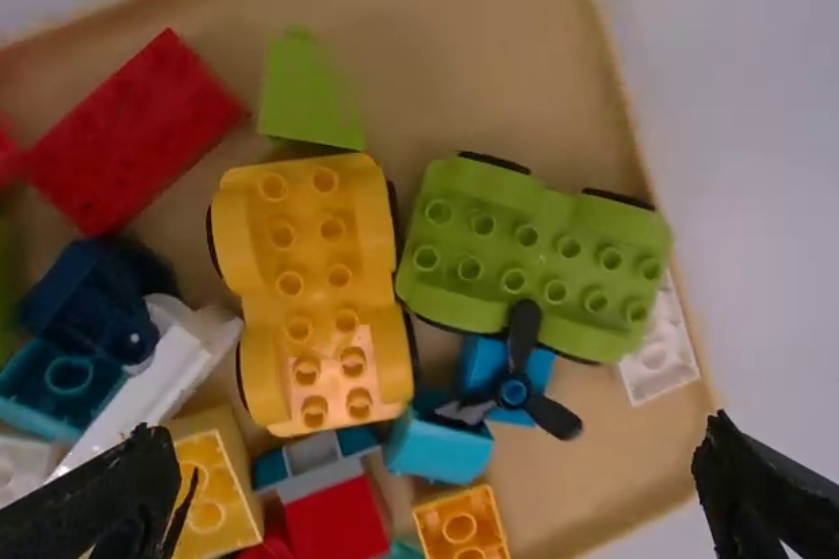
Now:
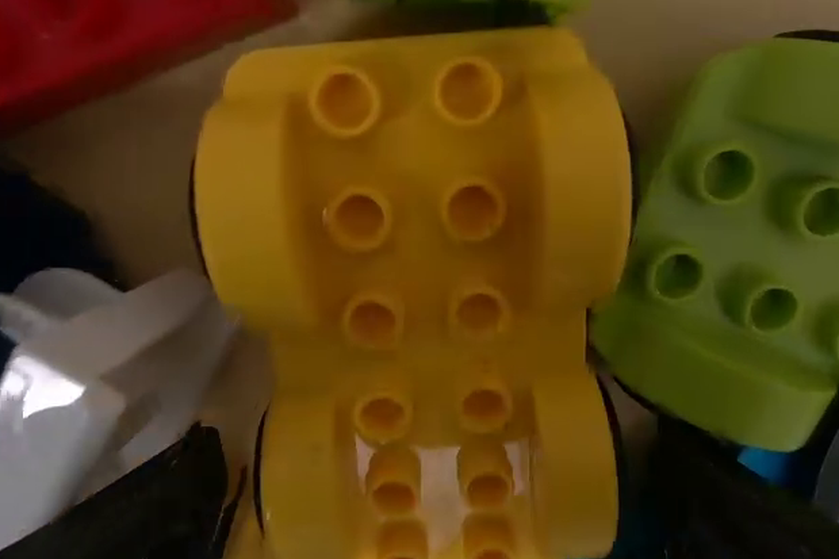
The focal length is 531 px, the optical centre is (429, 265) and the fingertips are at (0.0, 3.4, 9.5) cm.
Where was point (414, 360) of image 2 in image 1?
[311, 303]
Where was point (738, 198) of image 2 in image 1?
[447, 222]
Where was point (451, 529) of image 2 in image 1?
[338, 396]
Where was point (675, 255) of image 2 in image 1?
[424, 248]
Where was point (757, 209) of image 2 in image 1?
[455, 226]
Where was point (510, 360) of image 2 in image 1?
[361, 301]
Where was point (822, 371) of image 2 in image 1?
[498, 294]
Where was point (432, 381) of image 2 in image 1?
[325, 313]
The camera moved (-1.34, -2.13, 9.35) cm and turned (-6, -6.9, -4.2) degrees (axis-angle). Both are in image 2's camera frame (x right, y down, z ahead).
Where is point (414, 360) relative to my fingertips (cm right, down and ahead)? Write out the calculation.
Same point in image 1: (311, 303)
Lens distortion: small
Without the rotation = (311, 303) rotated by (6, 6.9, 4.2) degrees = (376, 241)
Parallax in y = 241 - 360 = -119 px
Pixels from centre = 241 - 265 = -24 px
Depth = (focal length * move down - pixels from centre * move ahead) / parallax = (531 * (-2.13) - (-24) * 9.35) / (-119) = (-1131.03 - (-224.4)) / (-119) = -906.63 / (-119) = 7.6 cm
Right of the camera = (x - centre x) * depth / focal length = (414 - 429) * 7.6 / 531 = -0.2 cm
Down from the camera = (y - centre y) * depth / focal length = (360 - 265) * 7.6 / 531 = 1.4 cm
Offset = (right, down, depth) - fingertips = (-0.2, 1.4, 7.6) - (0.0, 3.4, 9.5) = (-0.2, -2.0, -1.9) cm
Would closing now pinch that exact spot? no
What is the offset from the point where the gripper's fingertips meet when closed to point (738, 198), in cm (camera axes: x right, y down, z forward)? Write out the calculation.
Same point in image 1: (447, 222)
Lens distortion: small
Without the rotation = (447, 222) rotated by (6, 6.9, 4.2) degrees = (518, 168)
Parallax in x = 518 - 738 = -220 px
Pixels from centre = 518 - 429 = 89 px
Depth = (focal length * move right - pixels from centre * move ahead) / parallax = (531 * (-1.34) - 89 * 9.35) / (-220) = (-711.54 - 832.15) / (-220) = -1543.69 / (-220) = 7.0 cm
Right of the camera = (x - centre x) * depth / focal length = (738 - 429) * 7.0 / 531 = 4.1 cm
Down from the camera = (y - centre y) * depth / focal length = (198 - 265) * 7.0 / 531 = -0.9 cm
Offset = (right, down, depth) - fingertips = (4.1, -0.9, 7.0) - (0.0, 3.4, 9.5) = (4.1, -4.3, -2.5) cm
Would closing now pinch that exact spot? no
